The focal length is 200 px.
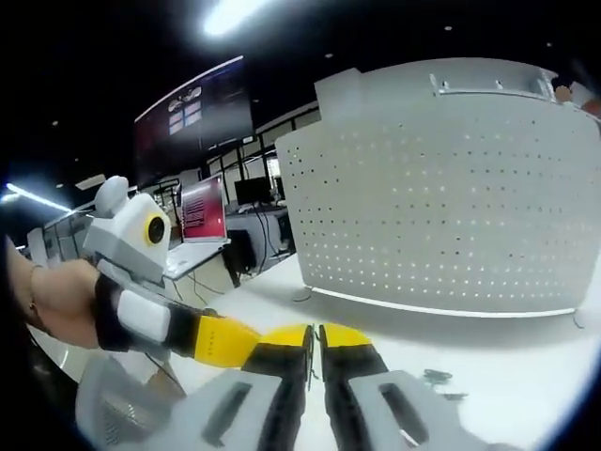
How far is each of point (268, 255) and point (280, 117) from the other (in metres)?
3.13

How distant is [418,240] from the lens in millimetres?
292

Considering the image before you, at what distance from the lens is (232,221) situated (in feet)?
8.51

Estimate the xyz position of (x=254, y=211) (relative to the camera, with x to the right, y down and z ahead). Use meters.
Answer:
(-0.742, -0.242, 2.482)

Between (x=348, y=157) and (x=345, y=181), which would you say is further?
(x=345, y=181)

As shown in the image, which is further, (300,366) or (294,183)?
(294,183)

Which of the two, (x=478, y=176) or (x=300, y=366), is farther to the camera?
(x=478, y=176)

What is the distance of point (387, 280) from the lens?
0.35 meters

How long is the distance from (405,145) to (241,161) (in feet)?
17.79

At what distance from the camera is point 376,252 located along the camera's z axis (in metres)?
0.35

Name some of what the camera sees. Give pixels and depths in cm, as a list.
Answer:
- plate (451, 206): 24.3 cm

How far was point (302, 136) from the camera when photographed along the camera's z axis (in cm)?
36.1

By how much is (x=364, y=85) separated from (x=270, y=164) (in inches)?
113.10

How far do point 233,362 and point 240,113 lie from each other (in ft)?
2.10

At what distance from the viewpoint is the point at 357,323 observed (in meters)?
0.34

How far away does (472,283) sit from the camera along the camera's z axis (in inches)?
9.67

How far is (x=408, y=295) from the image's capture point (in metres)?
0.33

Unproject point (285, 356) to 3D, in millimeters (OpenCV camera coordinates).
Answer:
(-11, 51, 69)
